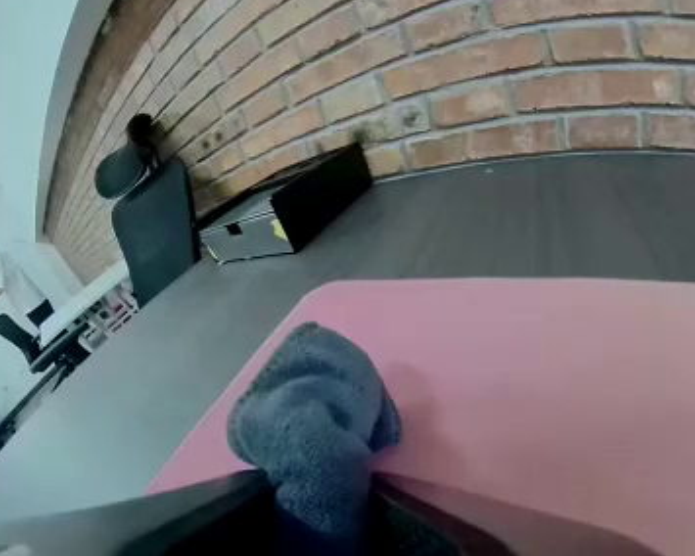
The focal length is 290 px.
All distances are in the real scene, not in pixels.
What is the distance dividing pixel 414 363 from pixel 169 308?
39.3cm

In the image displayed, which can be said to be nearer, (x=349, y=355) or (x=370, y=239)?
(x=349, y=355)

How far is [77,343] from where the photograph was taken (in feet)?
2.510

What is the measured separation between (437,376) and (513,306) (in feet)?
0.225

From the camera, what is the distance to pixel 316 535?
0.063m

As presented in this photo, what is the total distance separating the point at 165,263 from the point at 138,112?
18.72 inches

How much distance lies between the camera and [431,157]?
1.578 feet

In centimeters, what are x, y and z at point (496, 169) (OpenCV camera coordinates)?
(21.0, -15.8, 40.0)

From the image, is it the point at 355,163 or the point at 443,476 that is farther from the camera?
the point at 355,163

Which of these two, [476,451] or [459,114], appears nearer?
[476,451]

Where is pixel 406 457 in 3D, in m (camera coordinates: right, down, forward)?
(0.027, 0.077, 0.114)

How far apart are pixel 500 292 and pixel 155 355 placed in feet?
1.127

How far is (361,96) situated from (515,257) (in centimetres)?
39.9

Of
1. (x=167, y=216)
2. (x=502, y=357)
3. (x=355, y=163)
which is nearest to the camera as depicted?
(x=502, y=357)

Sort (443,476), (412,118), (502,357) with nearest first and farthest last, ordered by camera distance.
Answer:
(443,476) → (502,357) → (412,118)

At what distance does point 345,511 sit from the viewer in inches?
2.64

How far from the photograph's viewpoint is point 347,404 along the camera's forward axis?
3.94 inches

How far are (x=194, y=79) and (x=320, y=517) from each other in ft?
2.683

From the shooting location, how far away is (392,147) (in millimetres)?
502

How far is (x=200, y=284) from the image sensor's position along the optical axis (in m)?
0.434

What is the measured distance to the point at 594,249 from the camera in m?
0.190

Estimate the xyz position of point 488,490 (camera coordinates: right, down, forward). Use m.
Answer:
(0.056, 0.079, 0.090)

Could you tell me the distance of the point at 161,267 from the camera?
76.1cm
